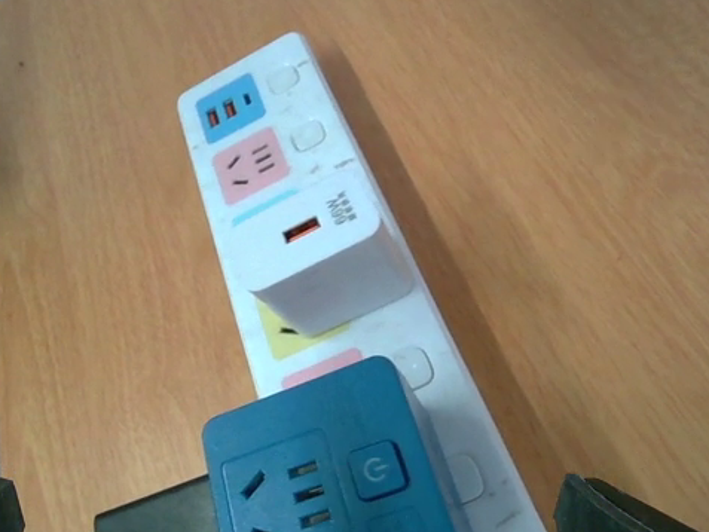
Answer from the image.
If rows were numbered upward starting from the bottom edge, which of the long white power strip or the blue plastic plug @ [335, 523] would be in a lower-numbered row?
the blue plastic plug
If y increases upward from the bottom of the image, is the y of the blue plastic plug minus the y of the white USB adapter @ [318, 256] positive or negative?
negative
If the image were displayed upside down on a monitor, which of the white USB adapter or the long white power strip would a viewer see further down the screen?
the long white power strip
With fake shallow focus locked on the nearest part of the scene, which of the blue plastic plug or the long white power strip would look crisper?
the blue plastic plug
